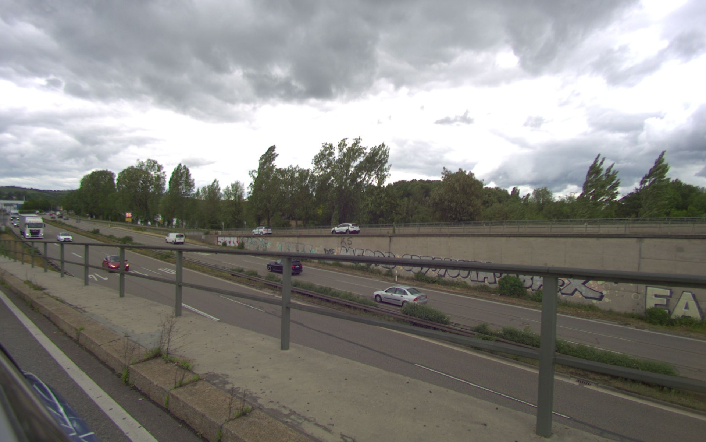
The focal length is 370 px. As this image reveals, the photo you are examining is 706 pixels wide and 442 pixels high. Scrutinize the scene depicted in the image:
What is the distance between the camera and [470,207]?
4351 centimetres

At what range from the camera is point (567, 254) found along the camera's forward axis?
29395mm

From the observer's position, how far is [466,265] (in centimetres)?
3491

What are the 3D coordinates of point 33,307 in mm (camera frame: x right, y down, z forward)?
(-5948, 1615, 6952)

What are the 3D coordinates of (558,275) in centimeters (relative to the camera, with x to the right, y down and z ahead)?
(1713, 437, 2981)

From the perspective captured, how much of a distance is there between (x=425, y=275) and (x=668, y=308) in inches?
743

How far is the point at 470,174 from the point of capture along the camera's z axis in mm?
47329

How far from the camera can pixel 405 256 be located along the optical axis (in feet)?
130

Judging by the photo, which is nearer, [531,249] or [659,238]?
[659,238]

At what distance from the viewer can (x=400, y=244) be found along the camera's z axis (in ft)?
131

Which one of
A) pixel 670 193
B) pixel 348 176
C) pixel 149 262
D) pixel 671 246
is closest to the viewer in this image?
pixel 671 246

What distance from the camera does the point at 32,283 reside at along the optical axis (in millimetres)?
9493

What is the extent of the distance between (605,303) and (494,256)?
877 centimetres

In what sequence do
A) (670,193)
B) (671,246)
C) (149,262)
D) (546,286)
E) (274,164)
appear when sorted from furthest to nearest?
(274,164) > (149,262) > (670,193) > (546,286) > (671,246)

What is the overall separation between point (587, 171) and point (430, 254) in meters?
18.1

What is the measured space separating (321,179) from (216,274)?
30.0 m

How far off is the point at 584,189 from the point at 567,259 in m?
11.8

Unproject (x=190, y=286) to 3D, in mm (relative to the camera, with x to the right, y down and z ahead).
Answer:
(-13946, 5698, 32605)

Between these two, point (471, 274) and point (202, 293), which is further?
point (471, 274)

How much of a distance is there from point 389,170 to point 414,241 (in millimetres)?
33464

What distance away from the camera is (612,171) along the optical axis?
1658 inches

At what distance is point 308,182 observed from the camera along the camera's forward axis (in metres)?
69.0

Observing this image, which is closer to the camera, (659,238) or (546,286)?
(659,238)
